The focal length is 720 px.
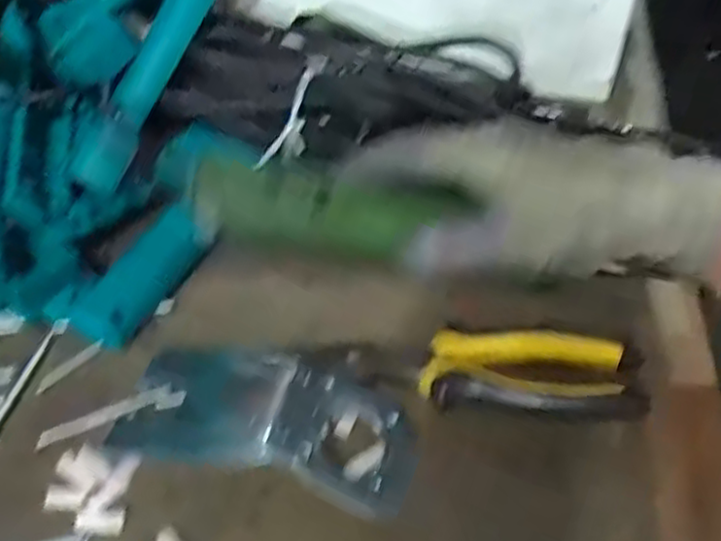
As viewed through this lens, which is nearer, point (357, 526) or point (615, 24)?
point (357, 526)

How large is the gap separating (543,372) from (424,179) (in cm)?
11.8

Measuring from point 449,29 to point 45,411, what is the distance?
38.5 centimetres

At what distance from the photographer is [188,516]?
312 millimetres

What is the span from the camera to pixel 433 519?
31.1 centimetres

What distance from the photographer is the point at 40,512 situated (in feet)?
1.04

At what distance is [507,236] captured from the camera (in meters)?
0.33

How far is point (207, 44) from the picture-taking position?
0.47m

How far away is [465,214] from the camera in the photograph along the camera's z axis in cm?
34.0

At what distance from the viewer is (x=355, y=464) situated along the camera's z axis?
332 millimetres

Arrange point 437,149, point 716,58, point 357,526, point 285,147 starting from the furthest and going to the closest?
point 716,58 → point 285,147 → point 437,149 → point 357,526

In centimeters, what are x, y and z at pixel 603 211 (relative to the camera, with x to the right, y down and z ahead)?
(10.6, -2.6, 31.4)

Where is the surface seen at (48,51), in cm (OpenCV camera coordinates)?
(-19.1, -13.4, 44.4)

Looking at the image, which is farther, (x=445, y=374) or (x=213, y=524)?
(x=445, y=374)

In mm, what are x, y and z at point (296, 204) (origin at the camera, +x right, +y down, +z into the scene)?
(-30, -31, 339)

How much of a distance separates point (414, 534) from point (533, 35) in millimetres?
375

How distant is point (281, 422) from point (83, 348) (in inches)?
4.94

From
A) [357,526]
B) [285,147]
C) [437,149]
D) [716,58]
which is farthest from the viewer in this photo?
[716,58]

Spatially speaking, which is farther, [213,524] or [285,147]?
[285,147]

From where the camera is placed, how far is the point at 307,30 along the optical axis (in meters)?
0.48

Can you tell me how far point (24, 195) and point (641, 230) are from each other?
326 mm

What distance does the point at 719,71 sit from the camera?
99.1 cm

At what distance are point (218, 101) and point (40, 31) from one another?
11.5 centimetres
